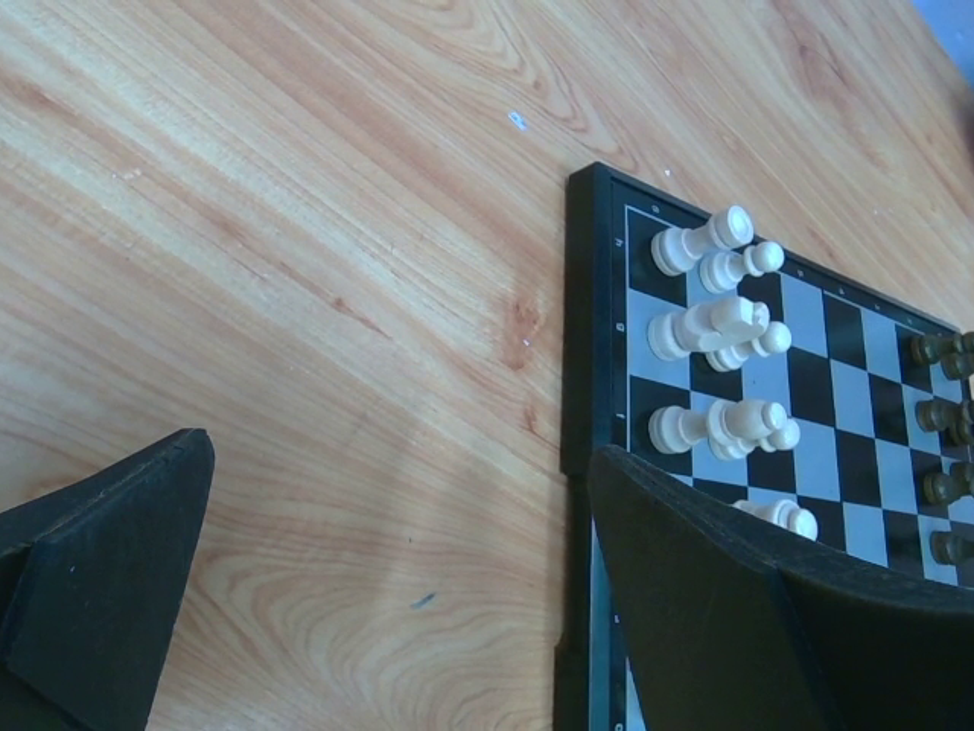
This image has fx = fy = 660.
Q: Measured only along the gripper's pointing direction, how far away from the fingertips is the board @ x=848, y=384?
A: Looks like 10.5 cm.
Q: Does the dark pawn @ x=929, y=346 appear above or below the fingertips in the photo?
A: The dark pawn @ x=929, y=346 appears above the fingertips in the photo.
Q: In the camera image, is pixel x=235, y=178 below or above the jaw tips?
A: Pixel x=235, y=178 appears above the jaw tips in the camera image.
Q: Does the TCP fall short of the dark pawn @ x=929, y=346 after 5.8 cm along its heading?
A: Yes.
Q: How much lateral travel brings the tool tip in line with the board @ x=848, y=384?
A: About 20.0 cm to the right, I think.
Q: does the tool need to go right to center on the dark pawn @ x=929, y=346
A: Yes.
